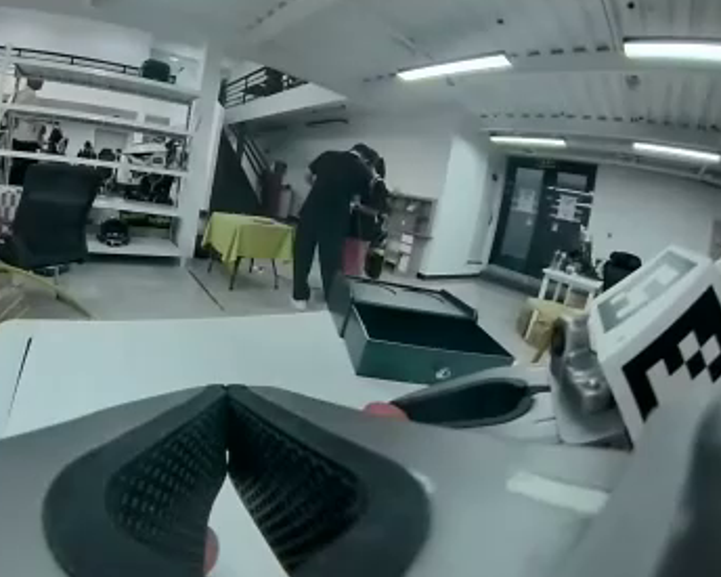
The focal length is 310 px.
the surface at (216, 326) or the surface at (392, 313) in front = surface at (216, 326)
the surface at (357, 87) or the surface at (443, 24) in front = surface at (443, 24)
distance the surface at (216, 326) to the surface at (443, 24) (m) = 3.60
the surface at (430, 108) distance from the surface at (409, 152) (m) = 0.81
the surface at (430, 108) depth (m) = 5.03
the surface at (216, 179) camera distance (m) = 5.24
